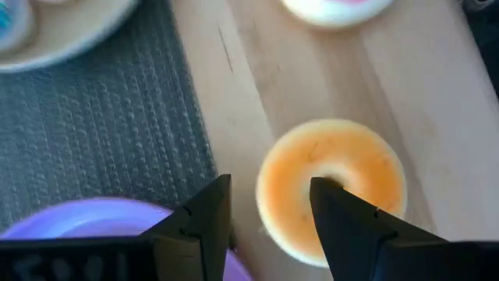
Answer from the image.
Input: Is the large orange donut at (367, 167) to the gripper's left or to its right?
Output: Right.
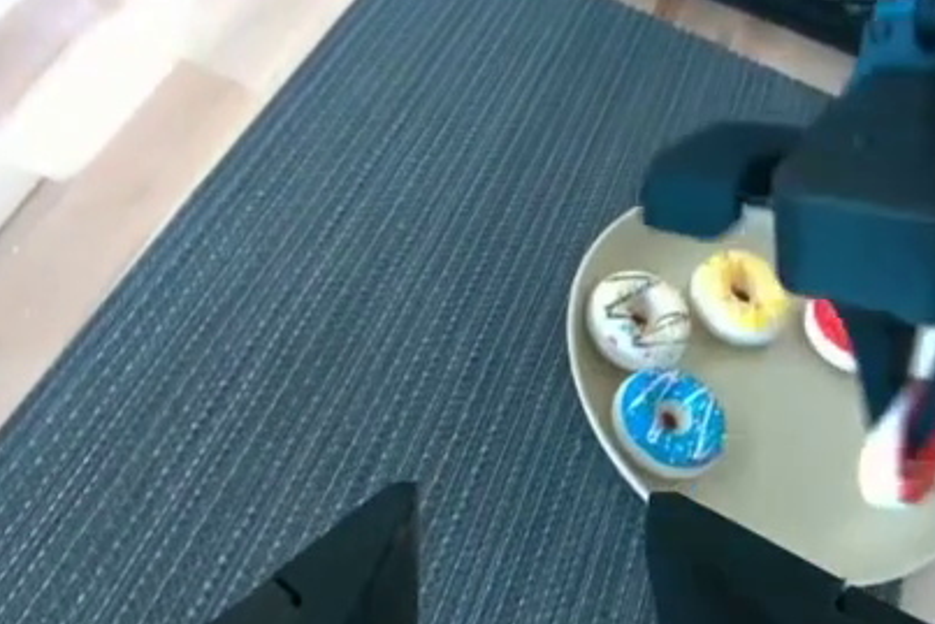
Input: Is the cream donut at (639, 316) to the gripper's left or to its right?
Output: Right.
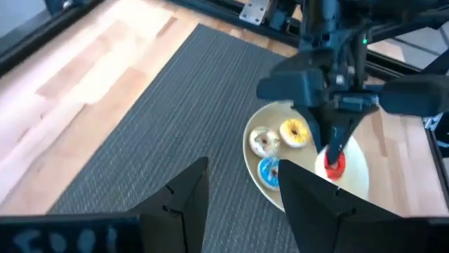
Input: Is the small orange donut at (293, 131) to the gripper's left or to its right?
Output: Right.
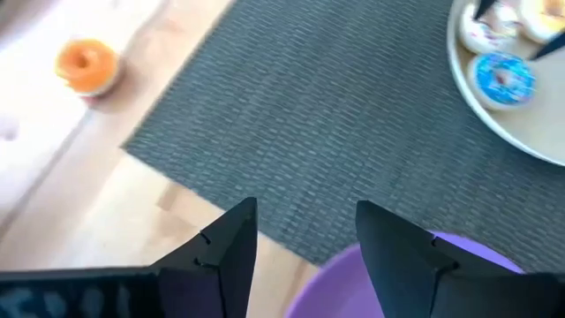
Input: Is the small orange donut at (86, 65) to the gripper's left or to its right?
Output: Left.
